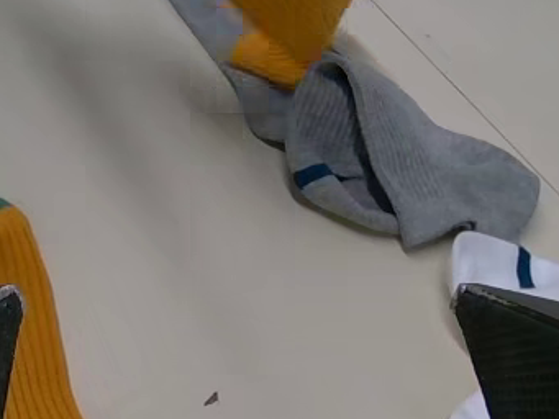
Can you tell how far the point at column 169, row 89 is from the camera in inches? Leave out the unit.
13.0

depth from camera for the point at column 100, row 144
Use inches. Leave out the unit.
11.4

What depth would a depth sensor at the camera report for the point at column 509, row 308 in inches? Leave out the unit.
3.7

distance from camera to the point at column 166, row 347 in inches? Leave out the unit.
9.0

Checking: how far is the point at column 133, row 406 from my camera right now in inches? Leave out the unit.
8.3

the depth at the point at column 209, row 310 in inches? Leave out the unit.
9.7

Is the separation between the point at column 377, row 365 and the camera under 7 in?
no

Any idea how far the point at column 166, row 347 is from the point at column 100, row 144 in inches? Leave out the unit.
4.3

